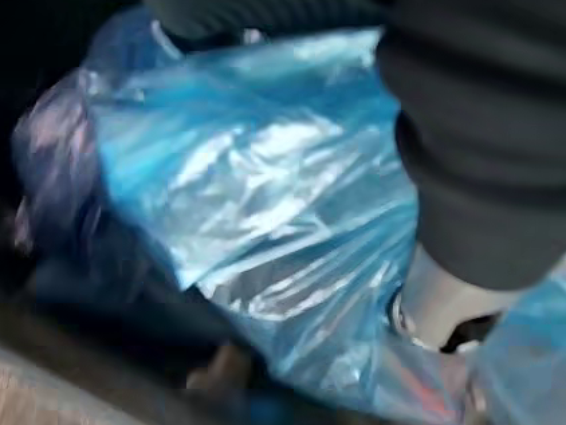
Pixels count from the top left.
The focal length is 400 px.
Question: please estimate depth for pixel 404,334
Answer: 4.3 in

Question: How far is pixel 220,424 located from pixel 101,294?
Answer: 2.1 in

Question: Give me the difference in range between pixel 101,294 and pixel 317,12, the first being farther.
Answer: 2.6 in

